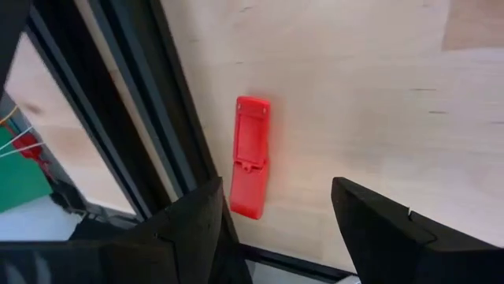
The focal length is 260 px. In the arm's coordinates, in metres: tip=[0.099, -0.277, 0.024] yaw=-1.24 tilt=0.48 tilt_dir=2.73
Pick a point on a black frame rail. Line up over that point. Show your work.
Black frame rail: pixel (153, 133)
Spot straight below the gripper: (300, 127)
Error right in the picture ≈ -0.093 m
Error up in the picture ≈ -0.017 m
Picture right, in the arm's axes = (cos(yaw), sin(yaw)) = (cos(-1.24), sin(-1.24)) = (0.325, -0.946)
Picture up, in the arm's axes = (-sin(yaw), cos(yaw)) = (0.946, 0.325)
Move = error right × picture right + error up × picture up = -0.093 × (0.325, -0.946) + (-0.017) × (0.946, 0.325) = (-0.046, 0.082) m
Goal = tip + move = (0.099, -0.277) + (-0.046, 0.082) = (0.053, -0.195) m
Length of the move = √((-0.046)² + 0.082²) = 0.094 m
Lined up before moving (within 0.02 m)? 0.094 ≥ 0.02, so no
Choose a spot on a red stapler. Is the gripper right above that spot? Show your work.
Red stapler: pixel (252, 167)
Spot straight below the gripper: (300, 127)
Error right in the picture ≈ -0.023 m
Error up in the picture ≈ -0.023 m
Picture right, in the arm's axes = (cos(yaw), sin(yaw)) = (cos(-1.24), sin(-1.24)) = (0.325, -0.946)
Picture up, in the arm's axes = (-sin(yaw), cos(yaw)) = (0.946, 0.325)
Move = error right × picture right + error up × picture up = -0.023 × (0.325, -0.946) + (-0.023) × (0.946, 0.325) = (-0.029, 0.014) m
Goal = tip + move = (0.099, -0.277) + (-0.029, 0.014) = (0.070, -0.263) m
Length of the move = √((-0.029)² + 0.014²) = 0.032 m
Lined up (within 0.02 m)? 0.032 ≥ 0.02, so no
